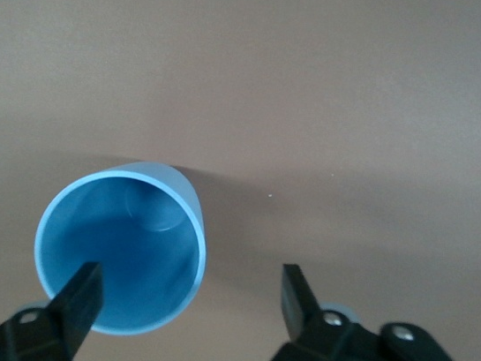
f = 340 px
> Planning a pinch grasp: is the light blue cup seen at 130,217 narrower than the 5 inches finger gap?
yes
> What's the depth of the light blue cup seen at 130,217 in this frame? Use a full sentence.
The camera sees the light blue cup seen at 130,217 at a depth of 26.0 centimeters.
